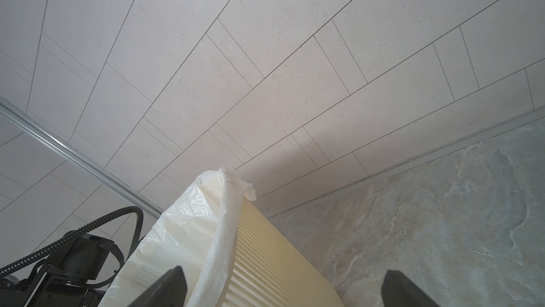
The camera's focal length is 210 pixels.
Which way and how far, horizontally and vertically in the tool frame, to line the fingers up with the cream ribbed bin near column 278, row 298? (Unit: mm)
The gripper should go 6 mm left and 130 mm down.
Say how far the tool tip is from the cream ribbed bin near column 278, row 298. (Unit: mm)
149 mm from the fingertips.
